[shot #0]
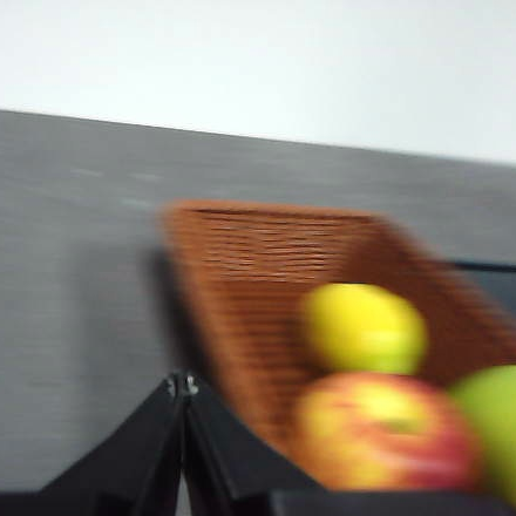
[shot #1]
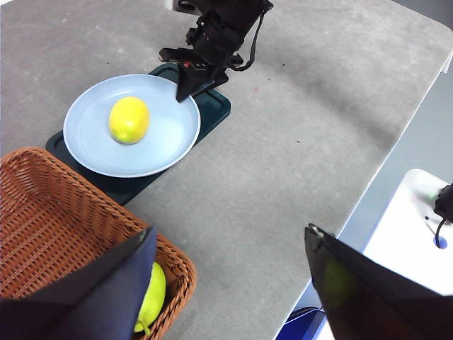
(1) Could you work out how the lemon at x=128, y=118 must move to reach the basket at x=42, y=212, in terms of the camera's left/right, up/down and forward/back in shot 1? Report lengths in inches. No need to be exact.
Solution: 4 in to the left, 5 in down, 2 in back
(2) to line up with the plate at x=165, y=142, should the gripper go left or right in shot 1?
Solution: left
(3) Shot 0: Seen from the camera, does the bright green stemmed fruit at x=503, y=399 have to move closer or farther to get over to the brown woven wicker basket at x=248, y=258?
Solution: farther
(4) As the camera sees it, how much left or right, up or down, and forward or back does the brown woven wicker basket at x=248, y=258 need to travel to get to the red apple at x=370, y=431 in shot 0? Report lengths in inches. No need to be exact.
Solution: 1 in to the right, 3 in down, 8 in back
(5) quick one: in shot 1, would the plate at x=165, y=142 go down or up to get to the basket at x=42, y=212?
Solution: down
